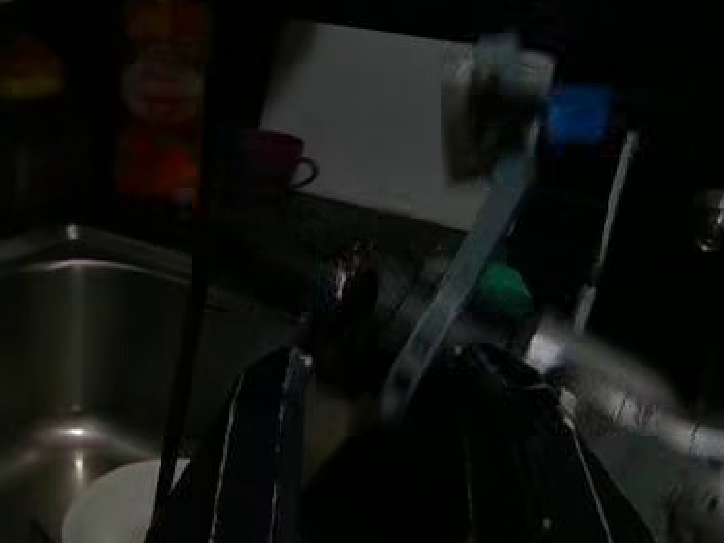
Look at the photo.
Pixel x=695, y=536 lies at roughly 302 mm from the camera.
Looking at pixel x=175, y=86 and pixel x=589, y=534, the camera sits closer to pixel x=589, y=534.
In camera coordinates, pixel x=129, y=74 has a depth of 723 mm.
